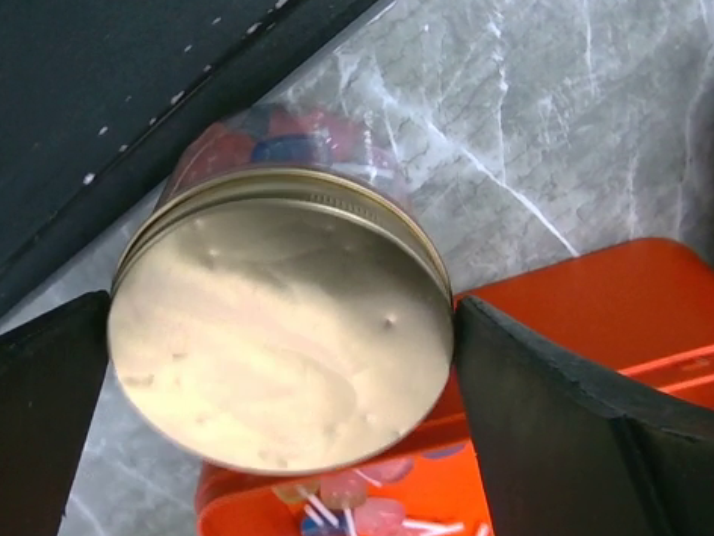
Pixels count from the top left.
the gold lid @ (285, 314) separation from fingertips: 21 mm
